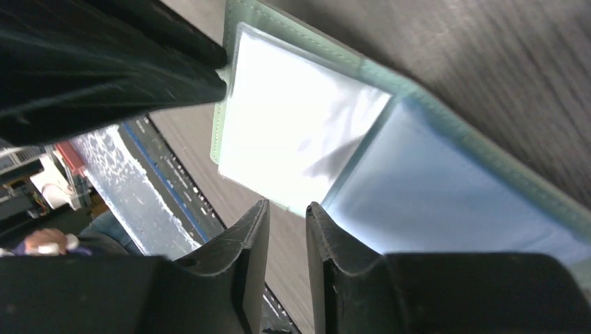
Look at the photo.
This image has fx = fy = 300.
How much distance separates the camera from the point at <249, 103>?
Answer:
About 0.135 m.
How much distance separates the camera from the point at <337, 131>?
Answer:
About 0.128 m.
How much distance separates the camera from the point at <350, 258>?
Answer:
About 0.077 m.
How much distance separates the camera from the point at <325, 41>?
Answer:
About 0.110 m.
How much distance separates the camera from the point at <100, 83>?
Answer:
About 0.097 m.
How much distance separates the camera from the point at <527, 71>?
Answer:
About 0.083 m.
Could you estimate how far the point at <455, 77> is from the camera?
Answer:
About 0.096 m.
